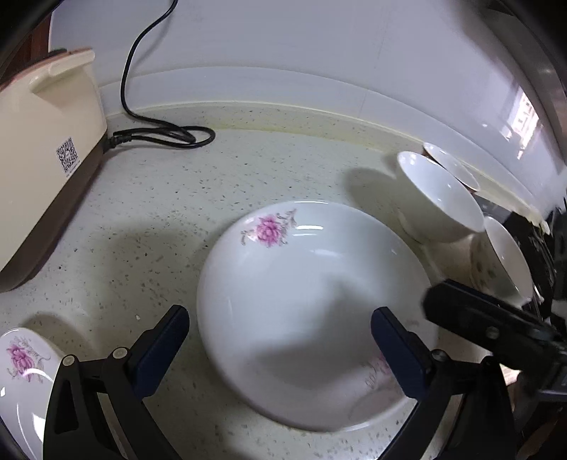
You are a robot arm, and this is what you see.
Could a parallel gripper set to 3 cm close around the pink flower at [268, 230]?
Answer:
yes
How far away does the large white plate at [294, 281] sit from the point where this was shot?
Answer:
14.4 cm
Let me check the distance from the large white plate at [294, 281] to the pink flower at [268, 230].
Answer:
3.8 cm
